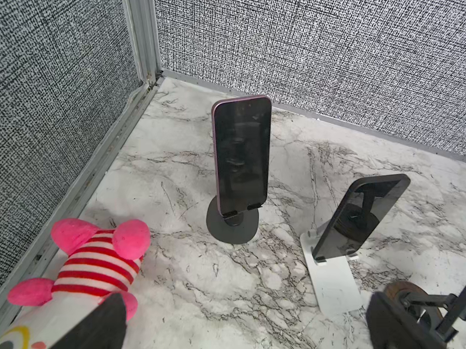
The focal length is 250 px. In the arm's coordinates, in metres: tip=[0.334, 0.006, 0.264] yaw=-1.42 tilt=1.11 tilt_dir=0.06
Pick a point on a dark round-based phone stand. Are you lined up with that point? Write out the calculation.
Dark round-based phone stand: at (236, 229)
Where the gripper would land if lowered straight down: (207, 344)
Error right in the picture ≈ 0.033 m
Error up in the picture ≈ 0.138 m
Picture right, in the arm's axes = (cos(yaw), sin(yaw)) = (cos(-1.42), sin(-1.42)) = (0.150, -0.989)
Picture up, in the arm's axes = (-sin(yaw), cos(yaw)) = (0.989, 0.150)
Move = error right · picture right + error up · picture up = 0.033 · (0.150, -0.989) + 0.138 · (0.989, 0.150) = (0.141, -0.012) m
New position = tip + move = (0.334, 0.006) + (0.141, -0.012) = (0.475, -0.006) m
Distance to move = √(0.141² + (-0.012)²) = 0.142 m
Lined up (within 0.02 m)? 0.142 ≥ 0.02, so no
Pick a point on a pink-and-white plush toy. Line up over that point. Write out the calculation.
Pink-and-white plush toy: at (105, 253)
Where the gripper would land if lowered straight down: (207, 344)
Error right in the picture ≈ -0.122 m
Error up in the picture ≈ 0.076 m
Picture right, in the arm's axes = (cos(yaw), sin(yaw)) = (cos(-1.42), sin(-1.42)) = (0.150, -0.989)
Picture up, in the arm's axes = (-sin(yaw), cos(yaw)) = (0.989, 0.150)
Move = error right · picture right + error up · picture up = -0.122 · (0.150, -0.989) + 0.076 · (0.989, 0.150) = (0.057, 0.132) m
New position = tip + move = (0.334, 0.006) + (0.057, 0.132) = (0.391, 0.138) m
Distance to move = √(0.057² + 0.132²) = 0.144 m
Lined up before the move (within 0.02 m)? 0.144 ≥ 0.02, so no
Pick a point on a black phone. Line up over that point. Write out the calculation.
Black phone: at (240, 116)
Where the gripper would land if lowered straight down: (207, 344)
Error right in the picture ≈ 0.014 m
Error up in the picture ≈ 0.189 m
Picture right, in the arm's axes = (cos(yaw), sin(yaw)) = (cos(-1.42), sin(-1.42)) = (0.150, -0.989)
Picture up, in the arm's axes = (-sin(yaw), cos(yaw)) = (0.989, 0.150)
Move = error right · picture right + error up · picture up = 0.014 · (0.150, -0.989) + 0.189 · (0.989, 0.150) = (0.189, 0.015) m
New position = tip + move = (0.334, 0.006) + (0.189, 0.015) = (0.523, 0.021) m
Distance to move = √(0.189² + 0.015²) = 0.190 m
Lined up before the move (within 0.02 m)? 0.190 ≥ 0.02, so no
